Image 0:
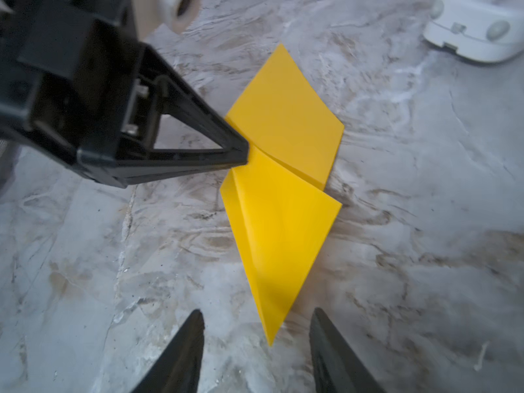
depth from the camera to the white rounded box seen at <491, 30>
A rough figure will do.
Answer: about 20 cm
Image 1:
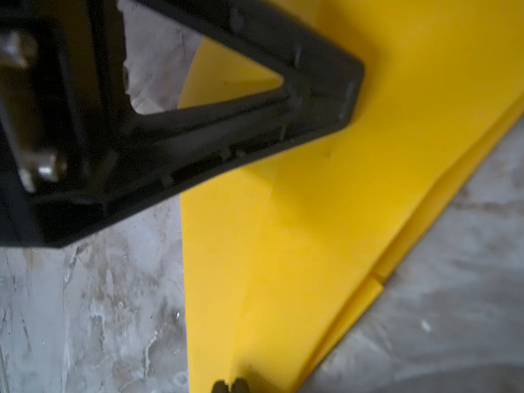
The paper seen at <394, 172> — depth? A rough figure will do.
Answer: about 8 cm
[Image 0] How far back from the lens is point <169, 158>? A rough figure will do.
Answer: about 12 cm
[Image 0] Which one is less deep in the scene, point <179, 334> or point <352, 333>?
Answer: point <179, 334>
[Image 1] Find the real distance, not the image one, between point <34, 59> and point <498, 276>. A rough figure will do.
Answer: about 9 cm
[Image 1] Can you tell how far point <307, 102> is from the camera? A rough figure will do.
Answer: about 7 cm
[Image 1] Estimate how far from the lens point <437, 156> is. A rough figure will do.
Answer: about 7 cm
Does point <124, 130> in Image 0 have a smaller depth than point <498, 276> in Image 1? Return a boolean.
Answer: false
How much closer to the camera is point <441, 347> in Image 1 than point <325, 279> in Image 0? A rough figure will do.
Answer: 10 cm
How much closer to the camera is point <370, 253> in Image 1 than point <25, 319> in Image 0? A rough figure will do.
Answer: 12 cm
